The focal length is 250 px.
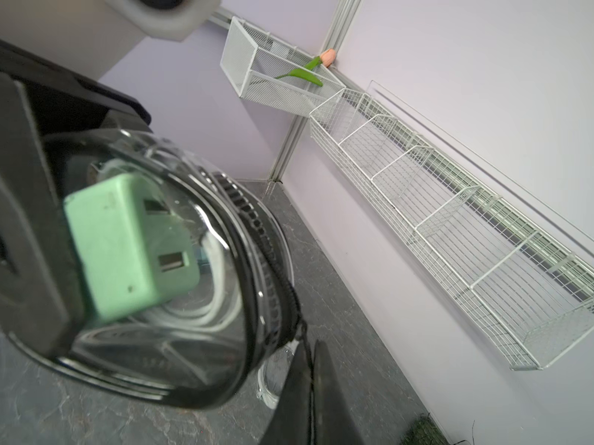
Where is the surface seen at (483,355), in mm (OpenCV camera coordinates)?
(359, 239, 468)

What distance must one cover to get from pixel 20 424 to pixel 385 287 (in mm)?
636

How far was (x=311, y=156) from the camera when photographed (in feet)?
2.686

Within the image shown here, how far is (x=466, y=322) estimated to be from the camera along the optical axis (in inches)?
19.29

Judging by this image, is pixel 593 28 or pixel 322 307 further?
pixel 322 307

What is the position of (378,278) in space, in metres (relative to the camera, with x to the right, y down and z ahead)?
(0.215, 0.136, 0.644)

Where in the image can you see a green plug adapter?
(131,247)

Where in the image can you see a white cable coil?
(197, 312)

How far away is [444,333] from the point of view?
20.57 inches

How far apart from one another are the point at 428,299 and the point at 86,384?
1.983ft

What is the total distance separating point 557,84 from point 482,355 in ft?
1.486

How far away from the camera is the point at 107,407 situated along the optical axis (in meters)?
0.346

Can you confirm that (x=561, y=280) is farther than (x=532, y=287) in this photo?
No

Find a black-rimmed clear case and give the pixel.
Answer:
(220, 293)

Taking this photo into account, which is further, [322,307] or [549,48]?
[322,307]

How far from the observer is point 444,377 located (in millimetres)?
521

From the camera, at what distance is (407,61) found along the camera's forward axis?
1.772ft

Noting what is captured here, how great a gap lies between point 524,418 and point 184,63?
92.6 centimetres

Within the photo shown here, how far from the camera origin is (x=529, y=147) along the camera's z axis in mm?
388

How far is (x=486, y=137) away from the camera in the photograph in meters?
0.433
